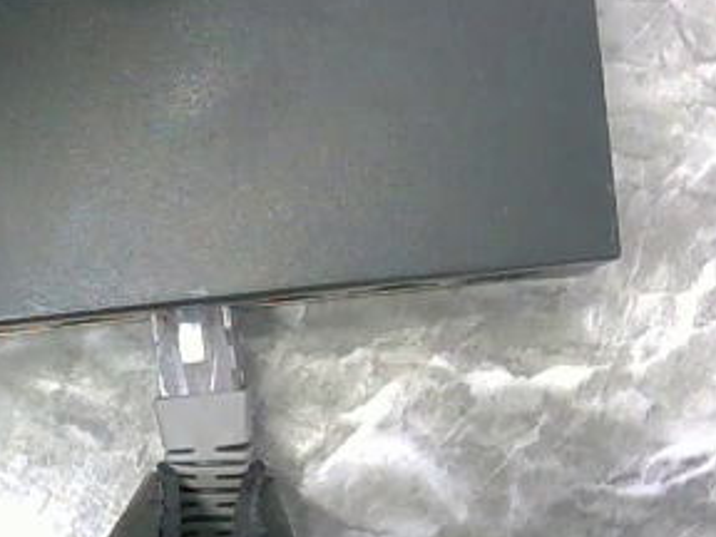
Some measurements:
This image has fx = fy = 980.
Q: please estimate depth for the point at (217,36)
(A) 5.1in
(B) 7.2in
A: (A) 5.1in
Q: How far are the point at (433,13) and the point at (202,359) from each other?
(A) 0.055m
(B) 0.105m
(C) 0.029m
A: (A) 0.055m
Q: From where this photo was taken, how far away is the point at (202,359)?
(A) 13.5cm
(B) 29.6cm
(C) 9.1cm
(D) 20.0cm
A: (A) 13.5cm
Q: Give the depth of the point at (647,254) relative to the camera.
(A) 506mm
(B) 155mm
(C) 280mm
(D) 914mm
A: (B) 155mm
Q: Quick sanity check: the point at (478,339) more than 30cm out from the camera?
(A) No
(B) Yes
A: (A) No
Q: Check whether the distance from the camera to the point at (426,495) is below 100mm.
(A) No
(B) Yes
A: (A) No
